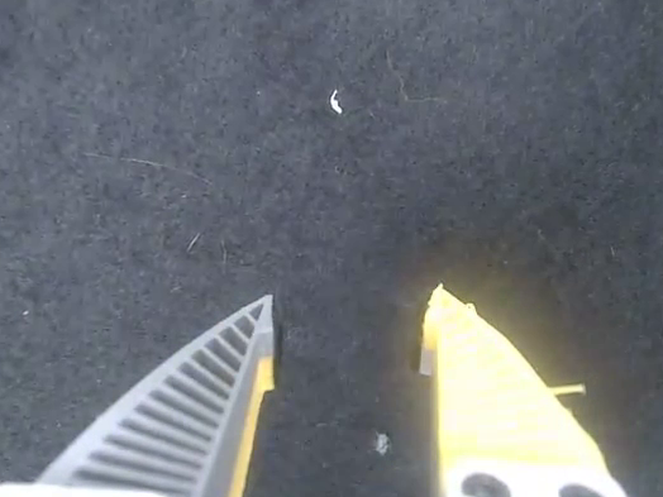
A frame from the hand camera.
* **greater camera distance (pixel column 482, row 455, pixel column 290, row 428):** pixel column 290, row 428
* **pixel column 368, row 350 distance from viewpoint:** 17.2 cm
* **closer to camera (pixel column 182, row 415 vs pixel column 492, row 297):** pixel column 182, row 415
